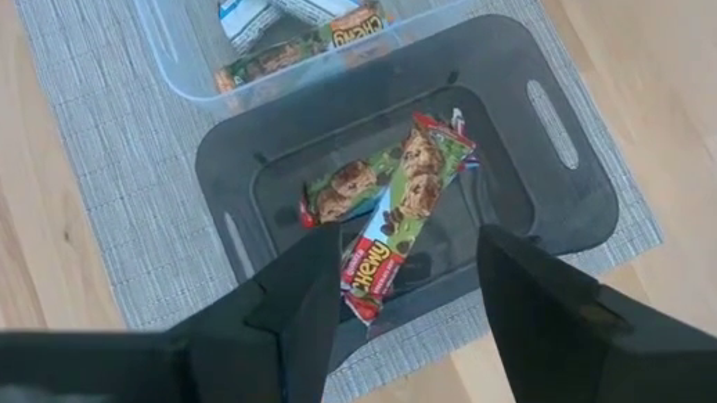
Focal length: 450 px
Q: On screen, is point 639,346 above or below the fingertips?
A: below
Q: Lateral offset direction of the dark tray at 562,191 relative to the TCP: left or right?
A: right
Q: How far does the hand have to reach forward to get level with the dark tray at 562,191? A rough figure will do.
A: approximately 6 in
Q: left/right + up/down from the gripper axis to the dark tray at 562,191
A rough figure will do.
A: right: 4 in and down: 2 in
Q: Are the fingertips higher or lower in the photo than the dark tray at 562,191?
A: lower
